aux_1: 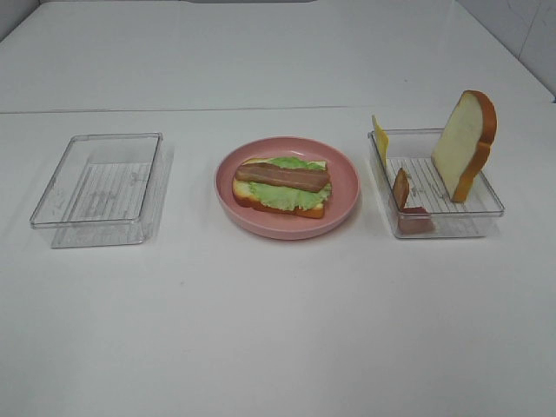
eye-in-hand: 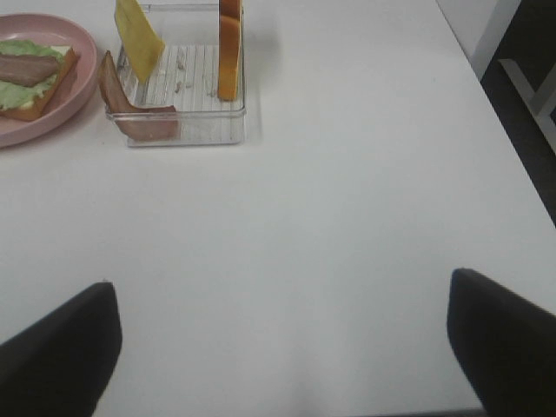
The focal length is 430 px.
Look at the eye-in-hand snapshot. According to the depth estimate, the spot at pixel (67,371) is 0.09 meters from the camera.
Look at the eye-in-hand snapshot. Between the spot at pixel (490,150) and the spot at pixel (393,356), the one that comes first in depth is the spot at pixel (393,356).
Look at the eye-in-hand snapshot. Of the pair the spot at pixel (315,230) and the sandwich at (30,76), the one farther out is the sandwich at (30,76).
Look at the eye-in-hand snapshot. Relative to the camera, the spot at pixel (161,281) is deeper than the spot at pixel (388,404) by 0.05 meters.
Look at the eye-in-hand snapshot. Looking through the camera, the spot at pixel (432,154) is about 0.46 meters away.
